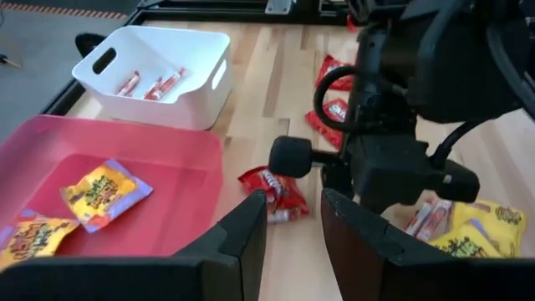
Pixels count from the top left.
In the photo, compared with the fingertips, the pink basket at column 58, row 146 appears higher.
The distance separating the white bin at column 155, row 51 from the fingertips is 17.7 inches.
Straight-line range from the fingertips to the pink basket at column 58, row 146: 15.6 inches.
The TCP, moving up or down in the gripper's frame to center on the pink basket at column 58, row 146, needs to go 2.4 inches down.
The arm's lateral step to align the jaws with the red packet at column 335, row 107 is 3.5 inches to the right.
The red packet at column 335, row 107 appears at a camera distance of 16.1 inches.
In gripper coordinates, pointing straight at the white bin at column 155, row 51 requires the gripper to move up.
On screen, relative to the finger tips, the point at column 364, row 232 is lower.
